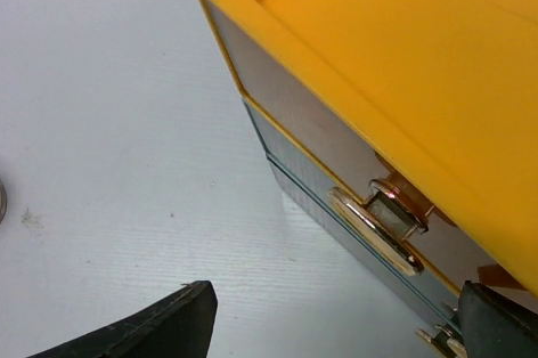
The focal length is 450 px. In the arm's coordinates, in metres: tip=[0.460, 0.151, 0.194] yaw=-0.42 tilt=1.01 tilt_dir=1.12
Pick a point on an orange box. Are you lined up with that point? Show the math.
Orange box: at (453, 83)
Where the gripper would land if it went straight down: (328, 296)
Error right in the image ≈ 0.032 m
Error up in the image ≈ 0.054 m
Image right, in the arm's axes = (cos(yaw), sin(yaw)) = (cos(-0.42), sin(-0.42)) = (0.913, -0.408)
Image up, in the arm's axes = (-sin(yaw), cos(yaw)) = (0.408, 0.913)
Move = error right × image right + error up × image up = 0.032 × (0.913, -0.408) + 0.054 × (0.408, 0.913) = (0.051, 0.036) m
New position = tip + move = (0.460, 0.151) + (0.051, 0.036) = (0.511, 0.187) m
Length of the move = √(0.051² + 0.036²) = 0.062 m
Lined up (within 0.02 m)? 0.062 ≥ 0.02, so no
